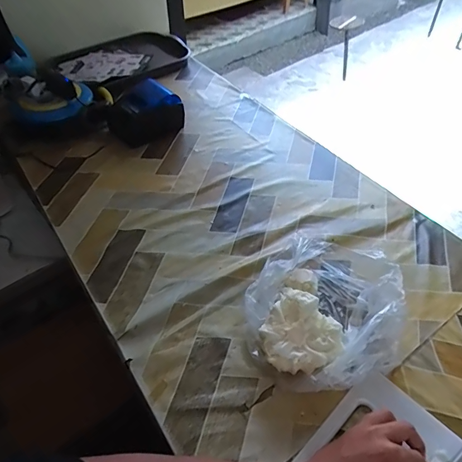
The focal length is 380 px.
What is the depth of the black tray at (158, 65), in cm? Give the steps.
Endpoints: (56, 69), (172, 35)
True size ≈ 35.6 cm
Apparent size = √((172 - 56)² + (69 - 35)²) = 121 px
Distance = focal length · true size / apparent size = 380 · 35.6 / 121 = 111.8 cm
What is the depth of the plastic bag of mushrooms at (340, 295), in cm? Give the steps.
Endpoints: (244, 312), (406, 312)
True size ≈ 24.0 cm
Apparent size = 406 - 244 = 162 px
Distance = focal length · true size / apparent size = 380 · 24.0 / 162 = 56.3 cm
